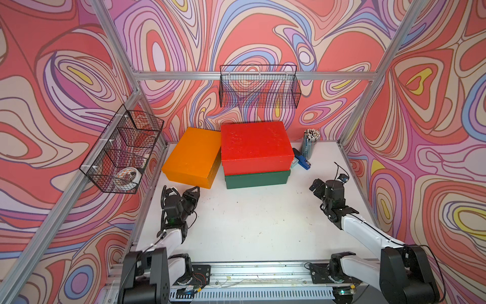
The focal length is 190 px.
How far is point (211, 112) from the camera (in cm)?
109.3
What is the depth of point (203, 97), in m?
1.026
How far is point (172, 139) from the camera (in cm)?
124.8
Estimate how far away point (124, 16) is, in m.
0.735
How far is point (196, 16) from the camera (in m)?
0.754
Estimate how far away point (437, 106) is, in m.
0.641
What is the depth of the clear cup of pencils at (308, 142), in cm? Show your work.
True span ≈ 16.9 cm
Endpoints: (303, 155), (314, 128)
Span in pixels = √((314 − 303)² + (155 − 128)²) = 29 px
Distance from the camera = focal length × true span ÷ span in pixels = 190 × 16.9 ÷ 29 = 110.7 cm
